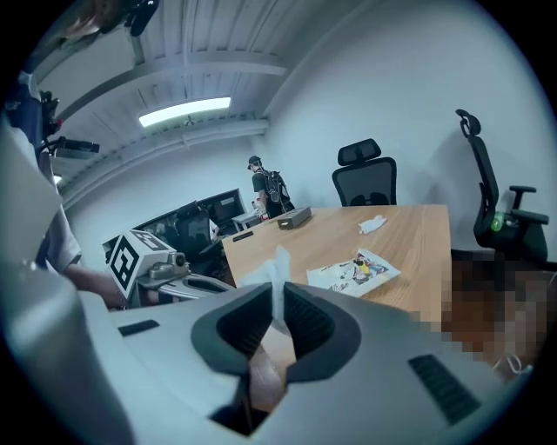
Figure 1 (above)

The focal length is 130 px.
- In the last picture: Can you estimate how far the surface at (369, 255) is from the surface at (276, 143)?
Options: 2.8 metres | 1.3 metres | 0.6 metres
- 2.8 metres
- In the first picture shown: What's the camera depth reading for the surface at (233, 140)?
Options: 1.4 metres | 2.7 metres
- 2.7 metres
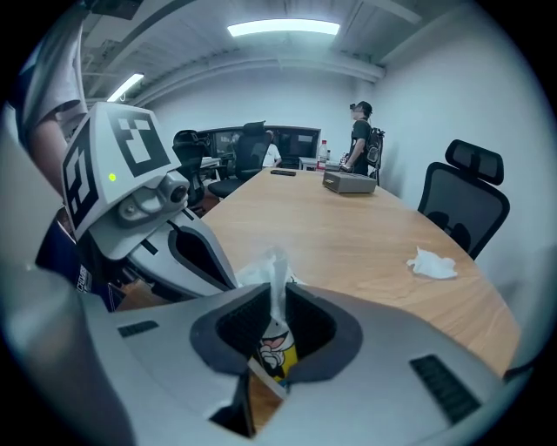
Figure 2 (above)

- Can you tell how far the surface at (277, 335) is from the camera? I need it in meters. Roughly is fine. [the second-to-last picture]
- 0.2 metres
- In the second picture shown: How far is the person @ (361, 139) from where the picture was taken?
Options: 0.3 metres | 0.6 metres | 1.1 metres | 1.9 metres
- 1.1 metres
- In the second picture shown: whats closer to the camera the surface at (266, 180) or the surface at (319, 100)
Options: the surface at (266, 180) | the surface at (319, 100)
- the surface at (266, 180)
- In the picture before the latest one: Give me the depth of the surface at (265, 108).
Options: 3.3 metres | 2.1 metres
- 2.1 metres
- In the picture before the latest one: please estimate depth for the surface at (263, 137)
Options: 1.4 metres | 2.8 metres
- 2.8 metres
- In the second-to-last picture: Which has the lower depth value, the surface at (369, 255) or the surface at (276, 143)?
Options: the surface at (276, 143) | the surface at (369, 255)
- the surface at (369, 255)
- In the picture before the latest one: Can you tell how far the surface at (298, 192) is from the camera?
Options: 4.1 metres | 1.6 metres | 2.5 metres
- 2.5 metres
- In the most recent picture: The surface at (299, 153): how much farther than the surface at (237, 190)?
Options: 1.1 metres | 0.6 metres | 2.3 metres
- 2.3 metres
